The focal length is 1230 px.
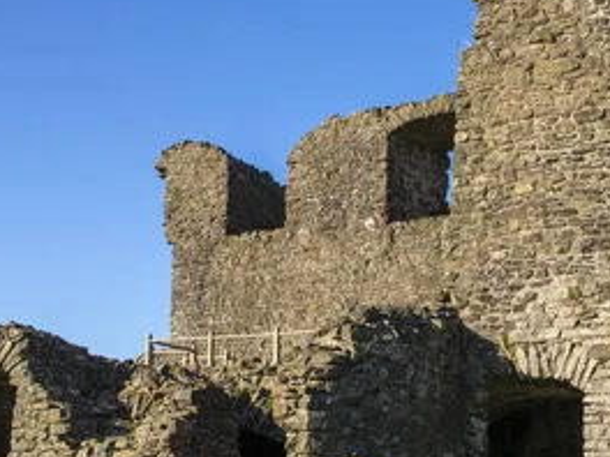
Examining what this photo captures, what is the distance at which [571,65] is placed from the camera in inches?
658

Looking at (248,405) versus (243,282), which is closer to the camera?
(248,405)

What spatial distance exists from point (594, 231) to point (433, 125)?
1033 centimetres

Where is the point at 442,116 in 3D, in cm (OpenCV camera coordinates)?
(285, -232, 2542)

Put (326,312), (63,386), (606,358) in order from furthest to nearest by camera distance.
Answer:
(326,312)
(63,386)
(606,358)

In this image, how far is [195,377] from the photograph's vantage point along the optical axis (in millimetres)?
17860

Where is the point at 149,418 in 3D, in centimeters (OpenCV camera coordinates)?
(-209, 258, 1704)

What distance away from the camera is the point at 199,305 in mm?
28034

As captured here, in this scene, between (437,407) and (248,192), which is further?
(248,192)

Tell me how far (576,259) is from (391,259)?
8.98m

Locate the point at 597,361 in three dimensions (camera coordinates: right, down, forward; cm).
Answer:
(372, 170, 1552)

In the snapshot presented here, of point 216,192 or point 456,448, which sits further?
point 216,192

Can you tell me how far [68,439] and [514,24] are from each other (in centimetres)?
856

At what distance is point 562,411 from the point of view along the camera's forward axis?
18784 mm

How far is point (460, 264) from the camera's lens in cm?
1713

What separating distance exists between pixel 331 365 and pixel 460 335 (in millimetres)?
2882

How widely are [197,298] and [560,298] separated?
13426 mm

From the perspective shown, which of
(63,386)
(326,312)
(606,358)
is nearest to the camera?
(606,358)

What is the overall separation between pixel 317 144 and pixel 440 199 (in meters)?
3.00

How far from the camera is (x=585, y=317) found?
15747mm

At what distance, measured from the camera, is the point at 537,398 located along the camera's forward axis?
57.0 ft

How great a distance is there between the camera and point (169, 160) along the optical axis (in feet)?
96.8

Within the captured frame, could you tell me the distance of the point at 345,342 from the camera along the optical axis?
1470cm
